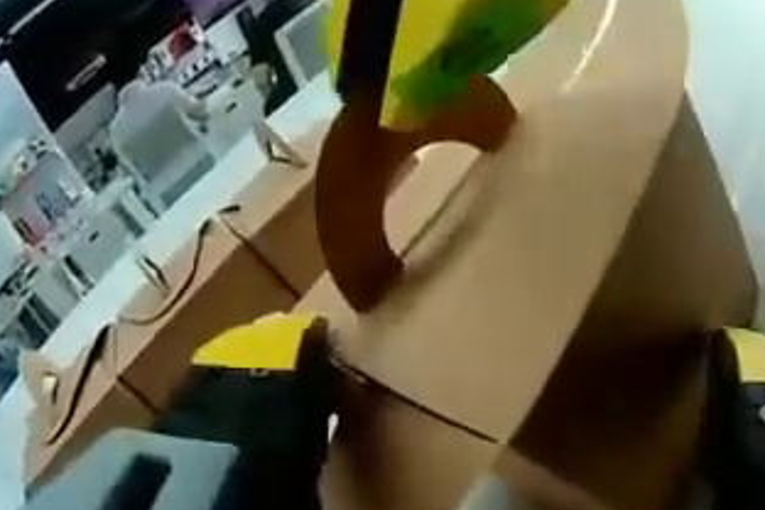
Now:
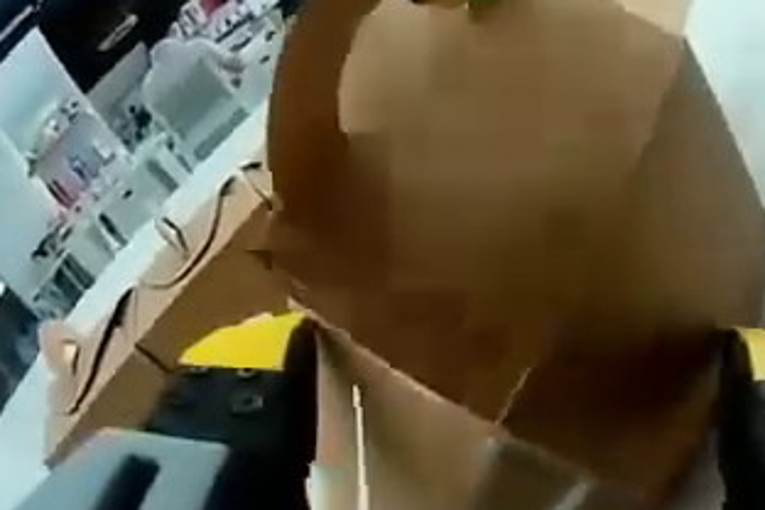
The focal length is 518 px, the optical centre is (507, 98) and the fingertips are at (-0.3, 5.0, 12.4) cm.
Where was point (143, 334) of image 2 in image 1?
[124, 368]
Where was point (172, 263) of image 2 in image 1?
[153, 300]
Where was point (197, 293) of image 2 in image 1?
[178, 328]
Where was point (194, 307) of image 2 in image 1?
[175, 341]
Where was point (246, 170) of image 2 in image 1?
[223, 213]
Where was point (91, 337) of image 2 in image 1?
[71, 369]
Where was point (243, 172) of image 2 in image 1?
[220, 215]
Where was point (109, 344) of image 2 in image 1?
[89, 377]
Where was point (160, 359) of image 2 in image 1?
[143, 392]
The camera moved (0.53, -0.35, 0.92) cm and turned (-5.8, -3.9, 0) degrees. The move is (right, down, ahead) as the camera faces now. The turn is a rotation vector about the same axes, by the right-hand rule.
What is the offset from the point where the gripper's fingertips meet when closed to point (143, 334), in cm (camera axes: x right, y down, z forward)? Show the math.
In image 1: (124, 368)
Lens distortion: too large to triangulate
Estimated depth ≈ 17.1 cm
Right of the camera ≈ -16.3 cm
Down from the camera ≈ 10.6 cm
From the fingertips = (right, down, depth) − fingertips = (-16.3, 10.6, 17.1) − (-0.3, 5.0, 12.4) = (-16.0, 5.6, 4.7) cm
Between the fingers? no
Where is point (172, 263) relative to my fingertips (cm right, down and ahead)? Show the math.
In image 1: (153, 300)
Lens distortion: too large to triangulate
Estimated depth ≈ 20.7 cm
Right of the camera ≈ -16.5 cm
Down from the camera ≈ 8.1 cm
From the fingertips = (right, down, depth) − fingertips = (-16.5, 8.1, 20.7) − (-0.3, 5.0, 12.4) = (-16.2, 3.1, 8.3) cm
Between the fingers? no
